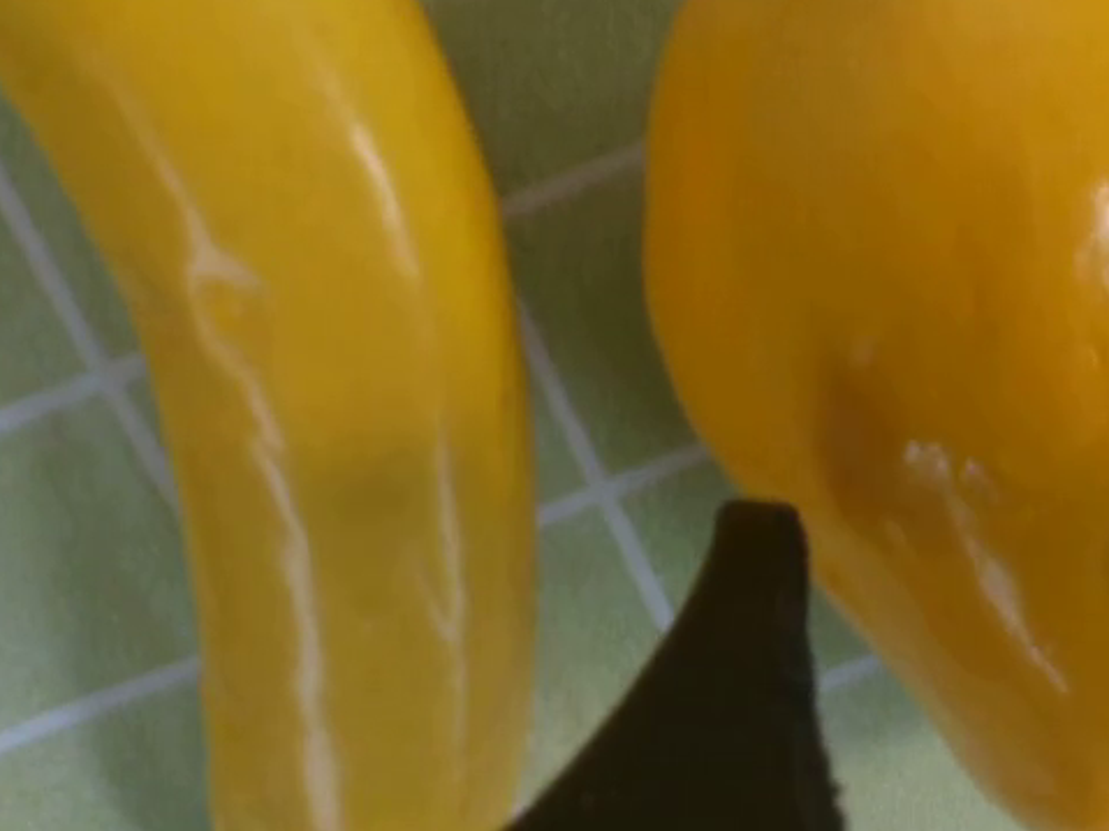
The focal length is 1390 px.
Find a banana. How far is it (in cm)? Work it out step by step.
Pixel: (202, 31)
Opposite edges: (136, 323), (495, 214)
Span in the image = √((495 − 136)² + (323 − 214)²) = 375 px
Actual span ≈ 3.5 cm
Depth = focal length × actual span / span in the image = 1390 × 3.5 / 375 = 13.0 cm
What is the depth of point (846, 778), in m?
0.196
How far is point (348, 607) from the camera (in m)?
0.137
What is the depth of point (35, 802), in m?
0.184
